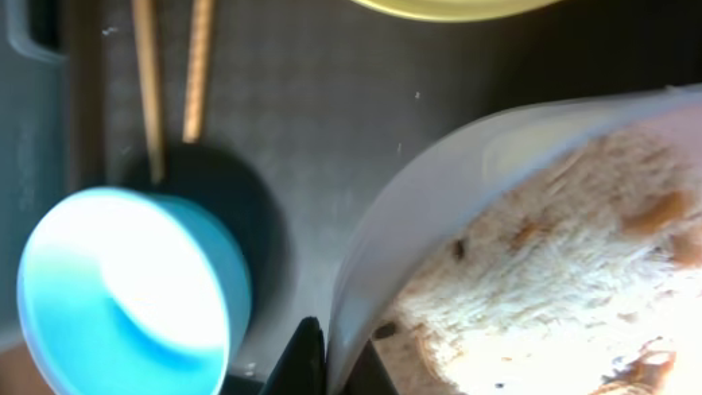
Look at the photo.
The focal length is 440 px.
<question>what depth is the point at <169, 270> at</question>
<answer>Approx. 9.5 inches.</answer>
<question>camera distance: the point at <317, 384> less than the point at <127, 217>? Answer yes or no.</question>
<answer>Yes.</answer>
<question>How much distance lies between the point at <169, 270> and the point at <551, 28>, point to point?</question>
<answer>Approx. 8.7 inches.</answer>
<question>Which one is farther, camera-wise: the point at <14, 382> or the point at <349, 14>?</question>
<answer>The point at <14, 382>.</answer>
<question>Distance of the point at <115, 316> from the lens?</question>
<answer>Approx. 9.8 inches.</answer>
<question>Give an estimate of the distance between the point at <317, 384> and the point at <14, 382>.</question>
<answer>Approx. 13.4 inches.</answer>
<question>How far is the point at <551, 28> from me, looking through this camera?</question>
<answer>Approx. 7.0 inches.</answer>
